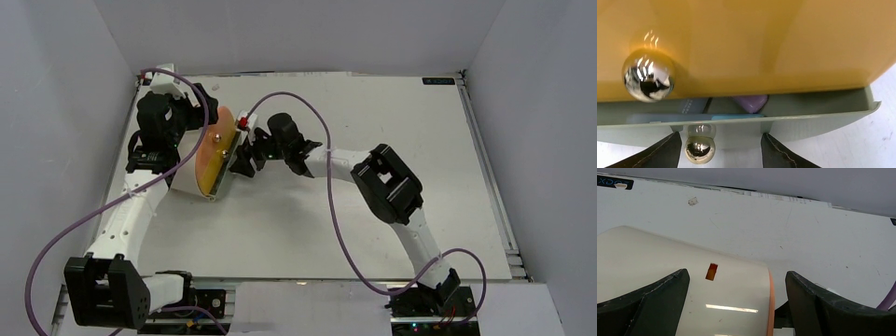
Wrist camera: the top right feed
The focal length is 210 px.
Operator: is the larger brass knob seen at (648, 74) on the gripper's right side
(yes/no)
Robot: No.
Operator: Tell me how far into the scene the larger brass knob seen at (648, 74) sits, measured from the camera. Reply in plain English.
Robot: The camera is 3.4 inches from the larger brass knob seen at (648, 74).
